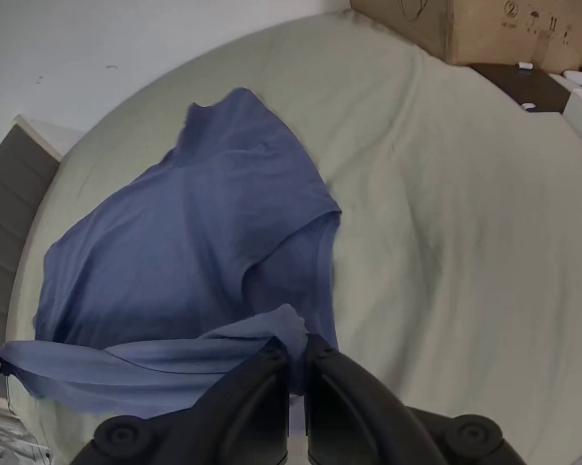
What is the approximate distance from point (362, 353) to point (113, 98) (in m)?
1.22

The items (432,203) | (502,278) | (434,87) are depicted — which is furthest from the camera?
(434,87)

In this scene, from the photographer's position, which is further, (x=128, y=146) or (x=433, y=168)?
(x=128, y=146)

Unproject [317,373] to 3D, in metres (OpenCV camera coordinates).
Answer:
(0.009, 0.049, 0.074)

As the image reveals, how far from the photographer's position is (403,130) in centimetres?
26.2

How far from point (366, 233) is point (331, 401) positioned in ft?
0.56

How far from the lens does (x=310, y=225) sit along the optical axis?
23.0 cm

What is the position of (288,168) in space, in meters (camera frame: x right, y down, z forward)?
(-0.003, -0.075, 0.275)

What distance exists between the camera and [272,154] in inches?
11.56

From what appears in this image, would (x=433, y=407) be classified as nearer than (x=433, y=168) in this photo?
Yes

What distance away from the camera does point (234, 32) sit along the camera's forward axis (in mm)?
677

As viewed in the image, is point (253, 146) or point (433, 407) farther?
point (253, 146)

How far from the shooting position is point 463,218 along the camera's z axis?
19.4cm

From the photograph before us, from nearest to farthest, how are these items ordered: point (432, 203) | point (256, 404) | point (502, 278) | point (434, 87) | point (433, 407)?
point (256, 404) < point (433, 407) < point (502, 278) < point (432, 203) < point (434, 87)

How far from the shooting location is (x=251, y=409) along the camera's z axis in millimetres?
57

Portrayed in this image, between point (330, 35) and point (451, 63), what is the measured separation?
31.1cm

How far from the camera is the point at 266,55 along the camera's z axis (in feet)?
1.62

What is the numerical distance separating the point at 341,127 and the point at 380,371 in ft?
0.91

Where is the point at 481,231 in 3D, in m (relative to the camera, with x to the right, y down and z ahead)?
(0.180, -0.002, 0.183)

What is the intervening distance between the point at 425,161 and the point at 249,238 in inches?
8.18

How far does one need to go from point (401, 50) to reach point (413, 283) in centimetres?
47.5

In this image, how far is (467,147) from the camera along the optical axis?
0.748ft

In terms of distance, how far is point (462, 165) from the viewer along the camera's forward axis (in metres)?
0.22
